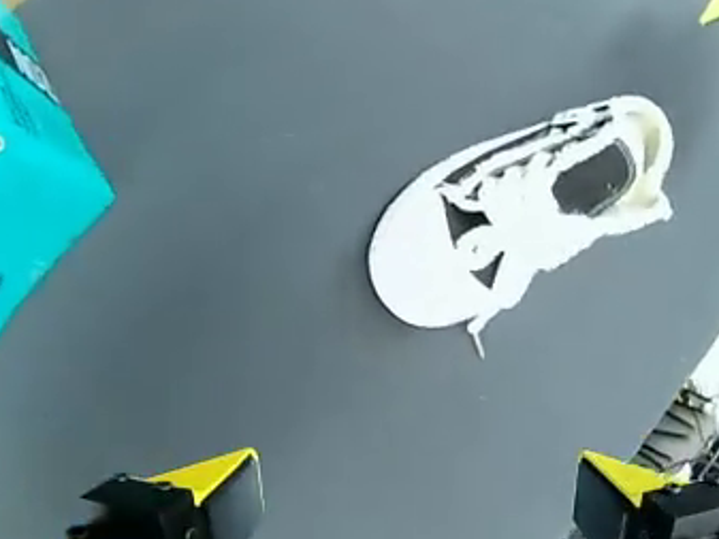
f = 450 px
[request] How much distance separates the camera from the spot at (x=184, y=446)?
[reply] 286 millimeters
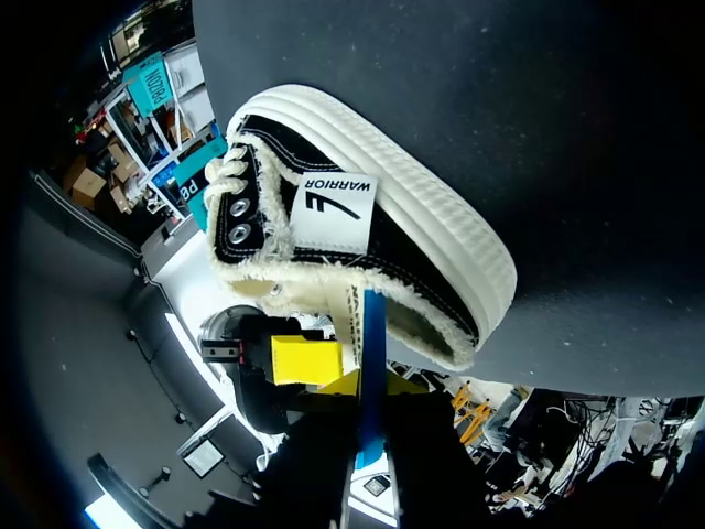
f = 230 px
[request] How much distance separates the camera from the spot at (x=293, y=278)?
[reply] 90 millimeters
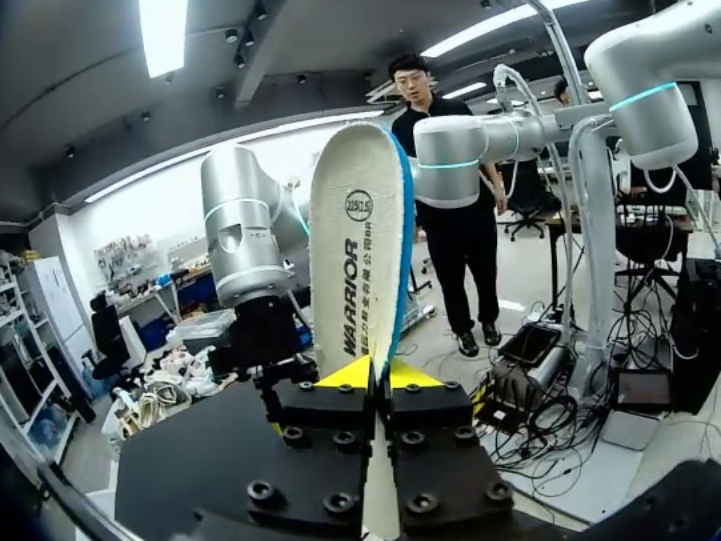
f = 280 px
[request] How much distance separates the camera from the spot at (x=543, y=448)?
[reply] 748 millimeters
